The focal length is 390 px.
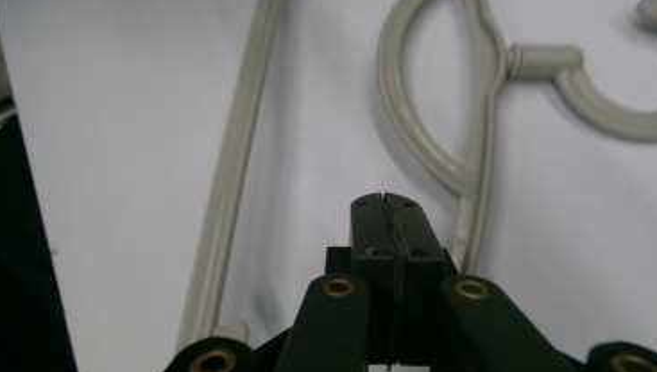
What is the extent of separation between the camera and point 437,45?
7.08 inches

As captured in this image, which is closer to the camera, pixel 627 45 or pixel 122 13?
pixel 627 45

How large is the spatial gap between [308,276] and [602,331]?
0.329 feet

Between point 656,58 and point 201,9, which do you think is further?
point 201,9

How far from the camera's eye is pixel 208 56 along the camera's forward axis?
200 millimetres

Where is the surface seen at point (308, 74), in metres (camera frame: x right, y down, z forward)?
(-0.009, -0.053, 0.185)

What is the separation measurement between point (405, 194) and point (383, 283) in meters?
0.083

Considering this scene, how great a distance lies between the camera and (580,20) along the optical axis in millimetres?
174

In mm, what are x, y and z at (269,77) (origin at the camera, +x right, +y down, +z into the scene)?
(-28, -51, 187)

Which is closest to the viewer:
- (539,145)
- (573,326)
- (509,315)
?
(509,315)

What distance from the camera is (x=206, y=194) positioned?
0.548ft

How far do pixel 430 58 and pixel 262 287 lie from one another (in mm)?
124

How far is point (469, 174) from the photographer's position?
149mm

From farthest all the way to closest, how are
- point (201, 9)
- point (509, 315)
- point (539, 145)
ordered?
1. point (201, 9)
2. point (539, 145)
3. point (509, 315)

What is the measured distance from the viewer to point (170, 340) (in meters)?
0.143

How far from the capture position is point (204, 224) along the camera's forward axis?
0.159 meters

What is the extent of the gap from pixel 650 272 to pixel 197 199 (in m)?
0.171

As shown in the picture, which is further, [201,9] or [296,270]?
[201,9]

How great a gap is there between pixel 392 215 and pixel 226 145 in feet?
0.337

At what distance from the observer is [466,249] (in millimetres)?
138

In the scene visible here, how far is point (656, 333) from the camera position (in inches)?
4.70

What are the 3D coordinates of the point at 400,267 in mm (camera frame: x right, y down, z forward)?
(14, 15, 73)

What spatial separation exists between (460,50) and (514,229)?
0.086 metres
